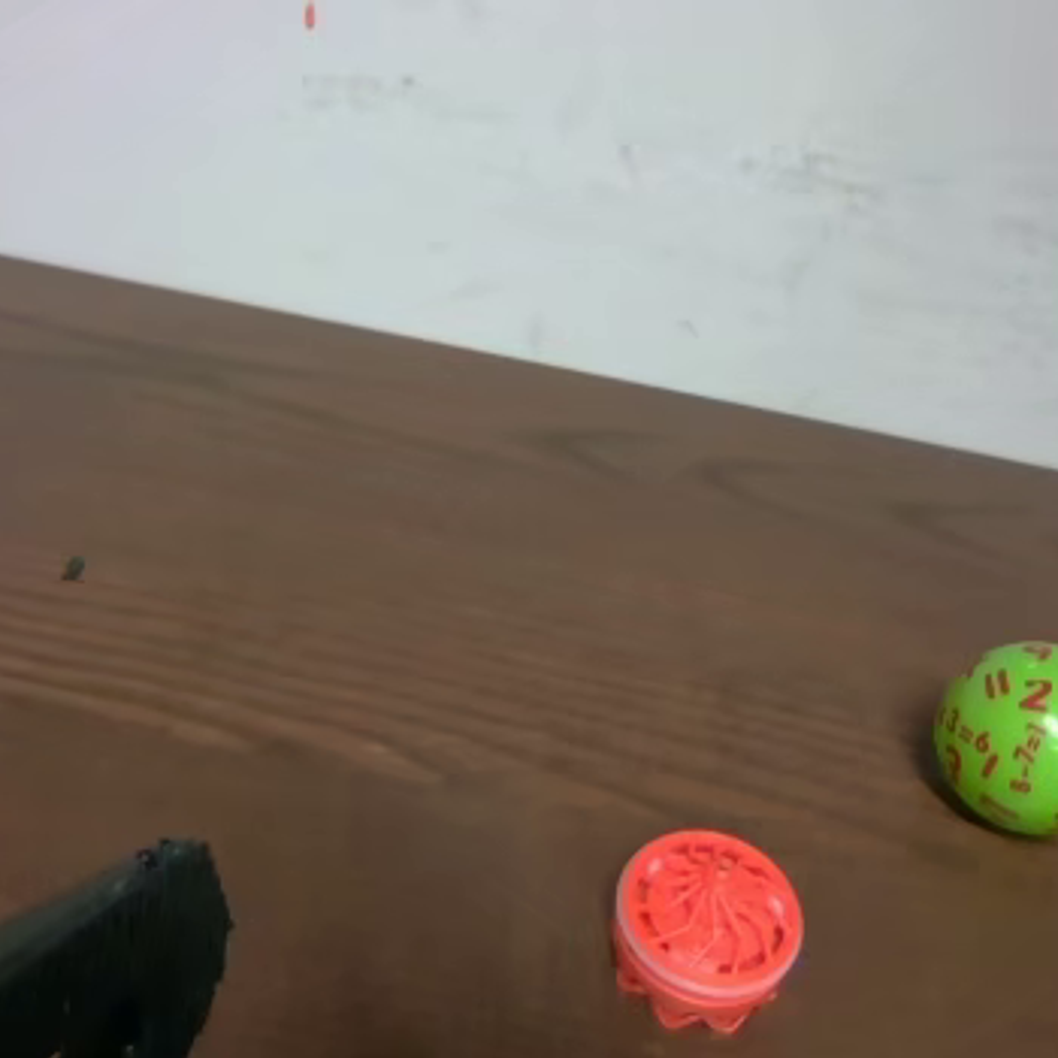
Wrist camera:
If the arm must stay on the far side of the green numbered ball from the orange toy, which side of the green numbered ball should it be on, right or left?

Right

From the viewpoint of someone facing the lens, which side is the orange toy on when compared to the green numbered ball, right or left?

Right

